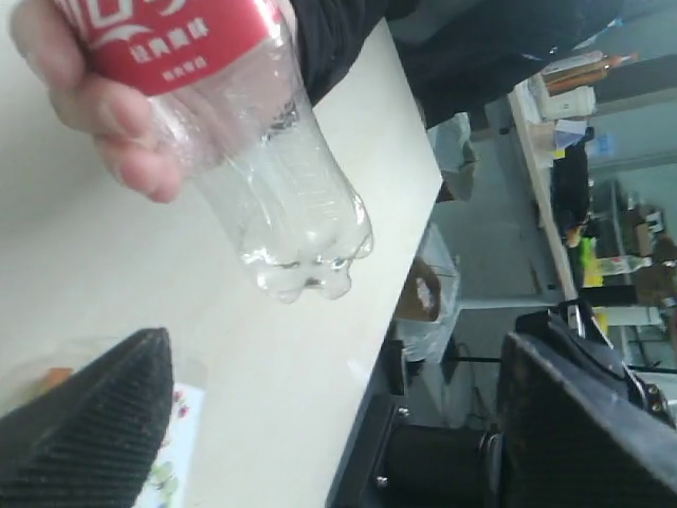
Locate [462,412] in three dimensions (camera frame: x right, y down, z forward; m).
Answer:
(0.653, 0.942, 2.715)

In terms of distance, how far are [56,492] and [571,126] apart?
1.555 m

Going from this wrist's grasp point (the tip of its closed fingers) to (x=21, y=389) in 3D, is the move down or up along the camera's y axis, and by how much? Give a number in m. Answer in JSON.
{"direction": "down", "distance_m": 0.040}

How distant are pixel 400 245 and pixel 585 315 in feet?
0.813

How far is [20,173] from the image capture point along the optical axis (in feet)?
0.812

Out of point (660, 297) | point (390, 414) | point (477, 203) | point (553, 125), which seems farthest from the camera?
point (477, 203)

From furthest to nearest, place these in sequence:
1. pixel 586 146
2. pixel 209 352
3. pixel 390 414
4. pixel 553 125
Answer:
pixel 586 146 > pixel 553 125 > pixel 390 414 > pixel 209 352

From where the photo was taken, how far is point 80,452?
80 millimetres

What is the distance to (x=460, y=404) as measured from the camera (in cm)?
270.0

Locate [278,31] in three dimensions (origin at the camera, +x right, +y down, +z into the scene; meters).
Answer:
(-0.017, -0.060, 0.158)

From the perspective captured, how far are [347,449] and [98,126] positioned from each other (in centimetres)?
37.8

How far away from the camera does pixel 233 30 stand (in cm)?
14.4

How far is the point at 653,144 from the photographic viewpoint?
2.823 meters

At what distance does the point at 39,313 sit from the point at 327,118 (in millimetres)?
315

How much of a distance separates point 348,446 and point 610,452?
40.5 centimetres

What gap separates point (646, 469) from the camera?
69 mm

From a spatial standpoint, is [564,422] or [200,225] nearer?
[564,422]

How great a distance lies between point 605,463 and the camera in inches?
3.09

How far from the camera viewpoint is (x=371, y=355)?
510 mm

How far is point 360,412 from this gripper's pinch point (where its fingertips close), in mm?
381

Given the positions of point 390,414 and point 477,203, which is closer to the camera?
point 390,414

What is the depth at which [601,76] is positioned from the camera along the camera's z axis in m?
1.601

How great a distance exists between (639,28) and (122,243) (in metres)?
1.955

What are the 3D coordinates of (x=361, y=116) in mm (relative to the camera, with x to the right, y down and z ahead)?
(26, -121, 554)

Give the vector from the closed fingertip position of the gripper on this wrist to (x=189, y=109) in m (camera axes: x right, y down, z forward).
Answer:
(-0.046, -0.068, 0.039)

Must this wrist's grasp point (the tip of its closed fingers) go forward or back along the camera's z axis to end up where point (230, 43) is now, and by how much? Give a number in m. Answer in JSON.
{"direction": "forward", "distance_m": 0.026}

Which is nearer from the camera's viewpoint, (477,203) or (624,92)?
(624,92)
